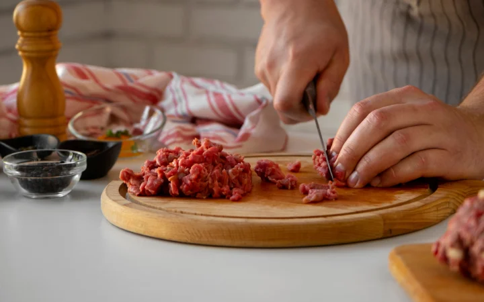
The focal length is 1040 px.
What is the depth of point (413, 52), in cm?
121.9
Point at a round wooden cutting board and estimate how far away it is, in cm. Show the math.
Position in the image: (286, 211)
Edges: (106, 216), (482, 186)
Span in pixels = sqrt((482 - 106)^2 + (216 - 186)^2) = 377 px
Real span ≈ 30.0 cm
Distance from the camera = focal length * real span / span in pixels = 1040 * 30.0 / 377 = 82.8 cm
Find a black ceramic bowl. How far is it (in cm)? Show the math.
Position in the image: (95, 156)
Edges: (59, 143), (115, 162)
Span in pixels = sqrt((115 - 59)^2 + (162 - 143)^2) = 59 px
Real span ≈ 5.6 cm
Distance from the camera = focal length * real span / span in pixels = 1040 * 5.6 / 59 = 98.7 cm
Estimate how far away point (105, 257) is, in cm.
77.6
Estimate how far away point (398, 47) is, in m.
1.229
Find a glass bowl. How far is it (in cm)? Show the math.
Position in the image: (120, 126)
Edges: (68, 123), (162, 128)
Span in pixels = sqrt((162 - 68)^2 + (128 - 123)^2) = 94 px
Real span ≈ 10.3 cm
Distance from the camera = focal length * real span / span in pixels = 1040 * 10.3 / 94 = 114.0 cm
